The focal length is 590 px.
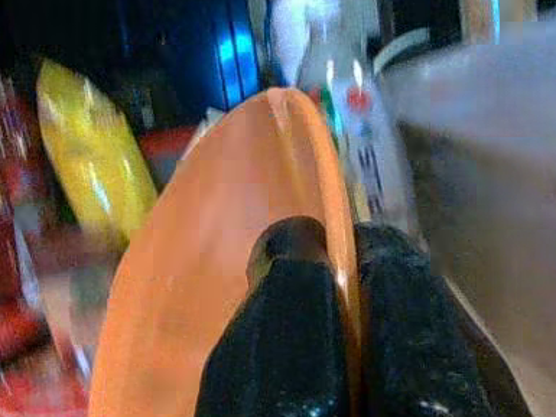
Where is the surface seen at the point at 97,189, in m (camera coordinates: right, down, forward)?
(-0.134, -0.014, 0.439)

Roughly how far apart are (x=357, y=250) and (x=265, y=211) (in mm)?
97

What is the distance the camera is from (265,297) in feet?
0.230

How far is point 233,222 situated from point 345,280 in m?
0.123

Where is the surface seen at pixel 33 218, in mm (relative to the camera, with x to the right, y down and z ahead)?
(-186, 8, 450)

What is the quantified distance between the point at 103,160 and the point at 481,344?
1.338 feet

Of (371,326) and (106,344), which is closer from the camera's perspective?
(371,326)

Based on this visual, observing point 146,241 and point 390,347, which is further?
point 146,241

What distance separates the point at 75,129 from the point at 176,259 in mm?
263

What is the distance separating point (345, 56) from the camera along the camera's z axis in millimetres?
579

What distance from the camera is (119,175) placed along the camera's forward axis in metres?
0.440

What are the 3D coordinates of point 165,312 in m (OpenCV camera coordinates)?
(-0.042, 0.039, 0.219)

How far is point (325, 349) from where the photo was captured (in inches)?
2.51

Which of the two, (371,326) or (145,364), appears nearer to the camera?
(371,326)

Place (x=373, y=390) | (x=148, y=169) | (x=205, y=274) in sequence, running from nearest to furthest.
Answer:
(x=373, y=390), (x=205, y=274), (x=148, y=169)

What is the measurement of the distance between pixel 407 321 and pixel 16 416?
344 millimetres

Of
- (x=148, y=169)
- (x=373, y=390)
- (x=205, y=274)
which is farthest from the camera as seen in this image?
(x=148, y=169)

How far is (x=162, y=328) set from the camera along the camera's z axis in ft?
0.714

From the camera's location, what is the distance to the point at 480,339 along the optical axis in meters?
0.067

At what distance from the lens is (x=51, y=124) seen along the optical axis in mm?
446

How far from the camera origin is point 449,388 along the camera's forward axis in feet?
0.196

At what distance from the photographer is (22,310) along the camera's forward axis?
0.432m
